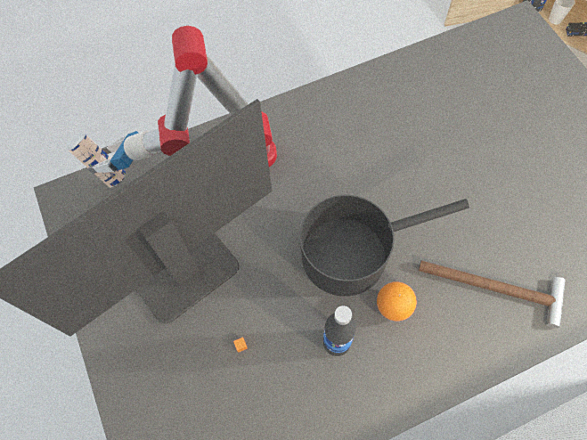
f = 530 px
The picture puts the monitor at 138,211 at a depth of 91.7 cm.
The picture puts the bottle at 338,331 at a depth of 97.3 cm.
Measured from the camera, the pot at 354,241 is 123.1 cm away.
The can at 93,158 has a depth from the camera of 119.4 cm.
